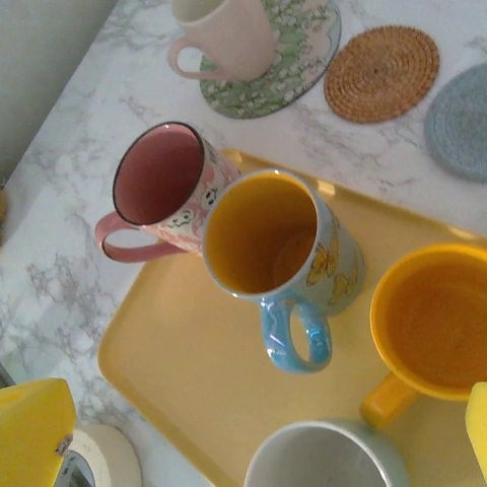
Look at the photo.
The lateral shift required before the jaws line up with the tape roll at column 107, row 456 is 0.144 m to the left.
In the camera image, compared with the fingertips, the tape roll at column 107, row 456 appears lower.
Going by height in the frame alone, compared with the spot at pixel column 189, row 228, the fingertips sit lower.
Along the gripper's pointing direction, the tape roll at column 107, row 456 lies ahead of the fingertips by 0.169 m.
